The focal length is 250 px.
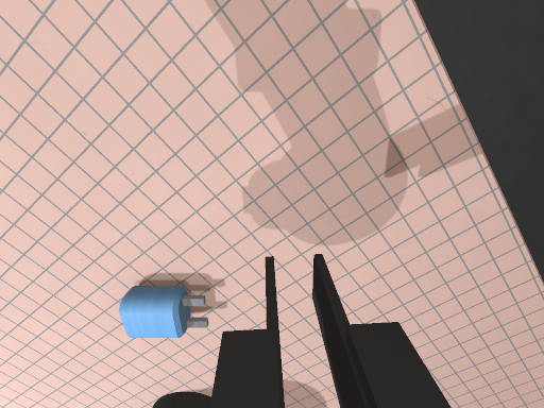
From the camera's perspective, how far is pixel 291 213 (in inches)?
6.67

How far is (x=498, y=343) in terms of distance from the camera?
0.218 meters

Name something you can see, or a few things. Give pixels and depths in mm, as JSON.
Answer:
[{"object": "charger", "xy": [159, 311], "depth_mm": 173}]

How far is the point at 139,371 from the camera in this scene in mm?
238

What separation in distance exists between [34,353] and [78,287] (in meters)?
0.100

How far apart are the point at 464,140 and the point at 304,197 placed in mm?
99

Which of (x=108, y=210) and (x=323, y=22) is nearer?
(x=323, y=22)

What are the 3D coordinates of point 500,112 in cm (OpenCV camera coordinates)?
(73.5, -29.5, 81.5)

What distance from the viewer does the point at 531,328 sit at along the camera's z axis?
0.211 metres

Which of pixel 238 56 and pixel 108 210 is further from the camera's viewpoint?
pixel 108 210

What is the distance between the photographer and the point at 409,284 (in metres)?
0.193

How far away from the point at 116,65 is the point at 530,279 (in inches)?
12.24

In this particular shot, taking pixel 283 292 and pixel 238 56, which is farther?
pixel 283 292

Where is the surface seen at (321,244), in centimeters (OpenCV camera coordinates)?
(3.5, 2.9, 17.9)

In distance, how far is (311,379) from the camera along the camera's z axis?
0.789 ft

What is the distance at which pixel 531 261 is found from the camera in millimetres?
184

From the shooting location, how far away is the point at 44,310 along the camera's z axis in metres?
0.208

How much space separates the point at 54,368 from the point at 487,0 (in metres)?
1.163
